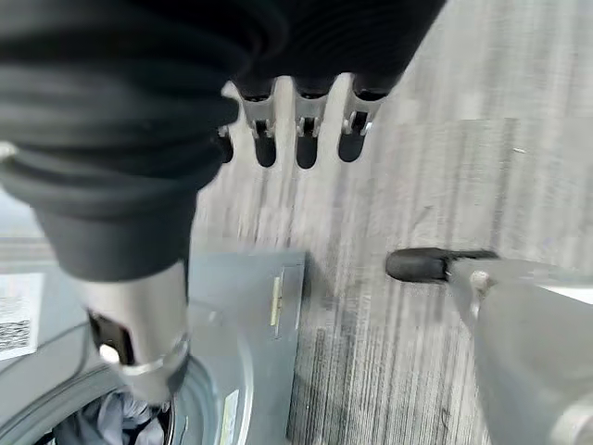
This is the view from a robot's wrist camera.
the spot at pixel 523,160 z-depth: 47.8cm
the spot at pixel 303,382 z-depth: 66.0cm
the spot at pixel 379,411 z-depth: 58.8cm
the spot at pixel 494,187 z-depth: 49.6cm
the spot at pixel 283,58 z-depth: 7.3cm
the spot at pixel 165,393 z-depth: 8.1cm
